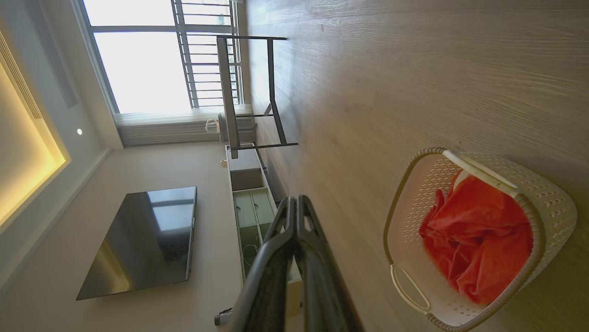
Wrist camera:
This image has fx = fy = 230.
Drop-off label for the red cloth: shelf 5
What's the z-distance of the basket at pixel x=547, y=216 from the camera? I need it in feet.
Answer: 0.9
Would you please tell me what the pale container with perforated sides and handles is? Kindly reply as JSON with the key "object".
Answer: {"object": "laundry basket"}
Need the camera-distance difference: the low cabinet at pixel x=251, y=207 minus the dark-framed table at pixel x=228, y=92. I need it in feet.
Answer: 1.6
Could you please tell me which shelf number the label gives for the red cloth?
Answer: Shelf 5
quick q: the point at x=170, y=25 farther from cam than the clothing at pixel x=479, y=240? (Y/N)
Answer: Y
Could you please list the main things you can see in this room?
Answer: Basket with cloth, television, table, cabinet, window, floor
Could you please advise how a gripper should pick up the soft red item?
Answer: Pinch a raised fold gently and lift slowly
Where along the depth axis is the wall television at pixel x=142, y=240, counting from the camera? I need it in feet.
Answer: 6.0
